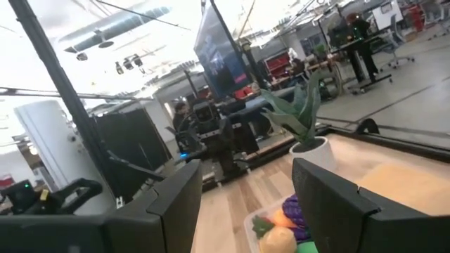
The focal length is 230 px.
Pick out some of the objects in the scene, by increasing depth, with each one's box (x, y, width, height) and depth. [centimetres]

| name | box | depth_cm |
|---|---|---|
| yellow cloth | [356, 164, 94, 52] | 31.7 |
| green toy vegetable | [252, 216, 23, 24] | 37.3 |
| clear plastic bin | [244, 195, 47, 58] | 40.7 |
| potted green plant | [262, 70, 75, 100] | 51.8 |
| large black monitor | [194, 0, 58, 100] | 127.6 |
| silver air duct | [58, 2, 114, 51] | 392.7 |
| large black monitor | [328, 18, 25, 30] | 477.7 |
| standing desk | [330, 31, 62, 64] | 481.1 |
| office chair | [380, 14, 35, 58] | 538.0 |
| potted green plant | [314, 44, 13, 17] | 562.0 |

